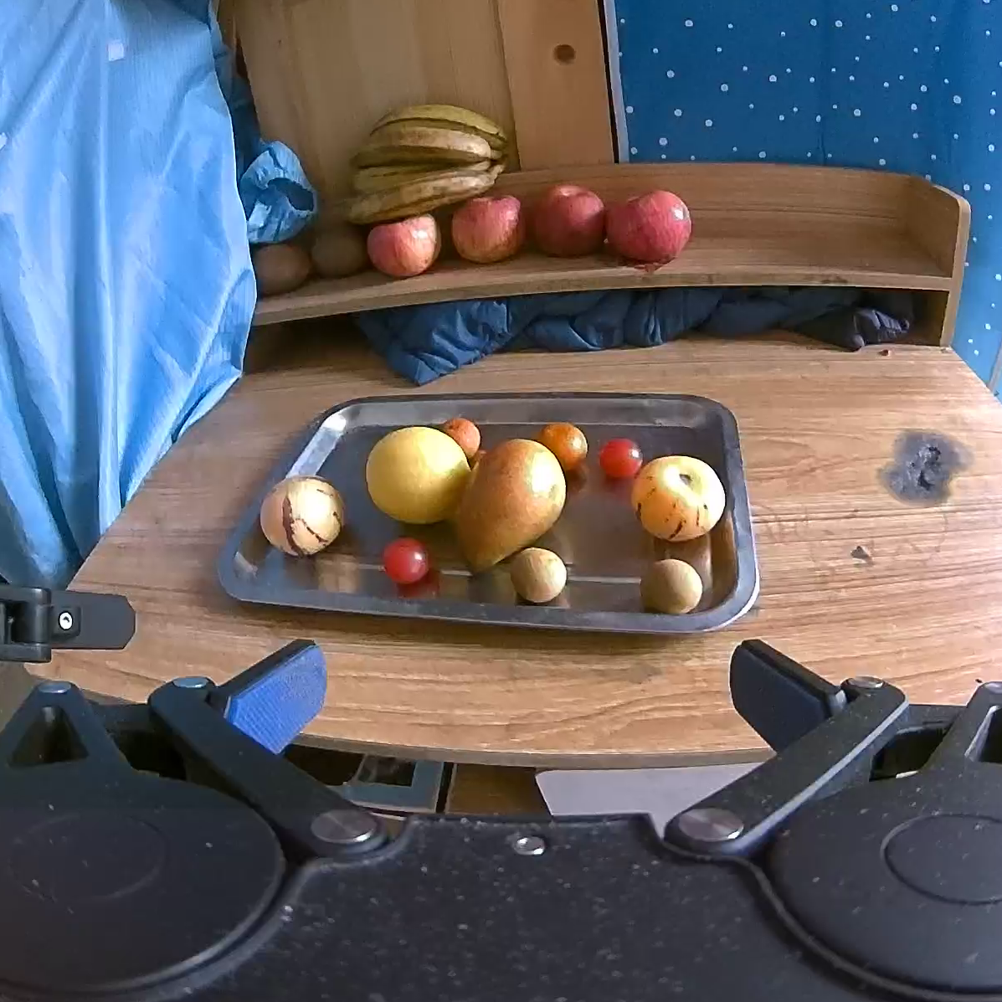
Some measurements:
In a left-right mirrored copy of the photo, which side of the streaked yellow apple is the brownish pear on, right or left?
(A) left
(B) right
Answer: B
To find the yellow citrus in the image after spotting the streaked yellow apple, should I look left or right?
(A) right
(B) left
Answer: B
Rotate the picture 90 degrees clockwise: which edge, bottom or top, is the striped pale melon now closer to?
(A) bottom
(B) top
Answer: B
